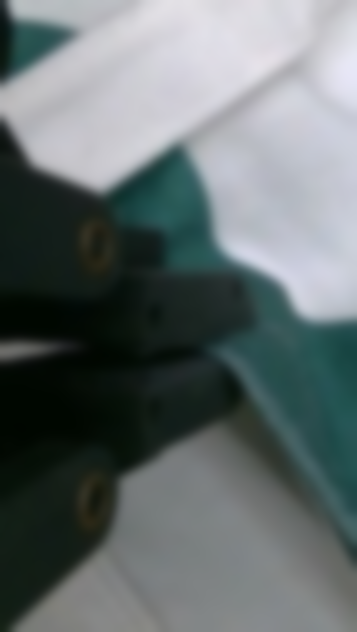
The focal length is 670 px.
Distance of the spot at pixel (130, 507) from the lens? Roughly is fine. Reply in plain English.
The depth is 17 cm.
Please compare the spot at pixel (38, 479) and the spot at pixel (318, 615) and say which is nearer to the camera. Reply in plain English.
It's the spot at pixel (38, 479).
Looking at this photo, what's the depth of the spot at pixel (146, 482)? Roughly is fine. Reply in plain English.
The depth is 17 cm.
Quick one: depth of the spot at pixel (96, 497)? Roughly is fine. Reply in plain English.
Roughly 8 cm from the viewpoint.
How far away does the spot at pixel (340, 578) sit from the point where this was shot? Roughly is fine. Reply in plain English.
Around 17 cm.
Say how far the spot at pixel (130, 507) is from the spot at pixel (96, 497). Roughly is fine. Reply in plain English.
Straight line: 9 cm.
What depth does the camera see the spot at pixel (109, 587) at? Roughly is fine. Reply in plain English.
The spot at pixel (109, 587) sits about 16 cm away.
